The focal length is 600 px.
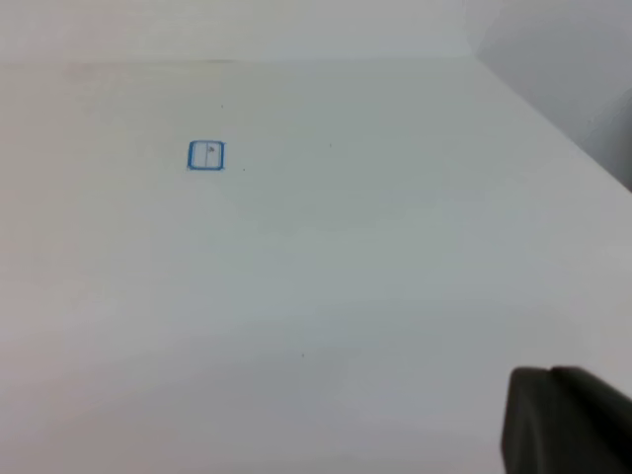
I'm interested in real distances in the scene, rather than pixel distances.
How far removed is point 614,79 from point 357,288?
420 mm

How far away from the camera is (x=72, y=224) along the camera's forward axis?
0.33m

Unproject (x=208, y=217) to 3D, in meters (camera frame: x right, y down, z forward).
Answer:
(-0.056, -0.021, 0.348)

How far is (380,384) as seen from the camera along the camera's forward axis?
267mm

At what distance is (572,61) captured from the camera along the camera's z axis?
559 mm

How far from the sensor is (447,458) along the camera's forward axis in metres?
0.24

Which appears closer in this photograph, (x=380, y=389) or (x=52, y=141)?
(x=380, y=389)

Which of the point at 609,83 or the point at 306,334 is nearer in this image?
the point at 306,334

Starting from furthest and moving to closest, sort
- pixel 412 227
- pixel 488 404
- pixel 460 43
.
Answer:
1. pixel 460 43
2. pixel 412 227
3. pixel 488 404

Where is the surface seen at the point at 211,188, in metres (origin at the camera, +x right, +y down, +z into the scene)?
(-0.058, -0.041, 0.370)

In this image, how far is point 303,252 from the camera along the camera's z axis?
331 mm

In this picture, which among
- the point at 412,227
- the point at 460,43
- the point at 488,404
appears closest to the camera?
the point at 488,404

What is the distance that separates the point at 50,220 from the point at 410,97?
29.0 cm

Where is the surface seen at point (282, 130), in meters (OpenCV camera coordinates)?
(-0.016, -0.088, 0.428)

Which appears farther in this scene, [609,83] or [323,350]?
[609,83]

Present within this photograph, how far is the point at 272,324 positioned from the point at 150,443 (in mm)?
79

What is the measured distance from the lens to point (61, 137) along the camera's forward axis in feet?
1.29

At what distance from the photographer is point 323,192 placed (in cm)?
37.5

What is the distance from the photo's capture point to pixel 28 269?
11.96 inches

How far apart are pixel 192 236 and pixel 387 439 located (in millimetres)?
157

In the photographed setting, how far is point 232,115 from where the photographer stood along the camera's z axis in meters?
0.44

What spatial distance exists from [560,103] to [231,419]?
1.607 feet

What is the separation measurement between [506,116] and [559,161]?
71 millimetres
